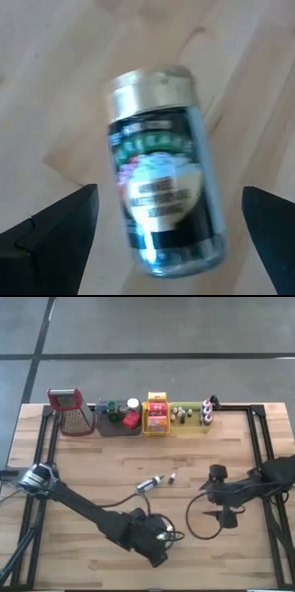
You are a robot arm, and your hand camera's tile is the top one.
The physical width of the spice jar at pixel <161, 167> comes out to 5.3 cm.
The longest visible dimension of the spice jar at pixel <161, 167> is 11.0 cm.
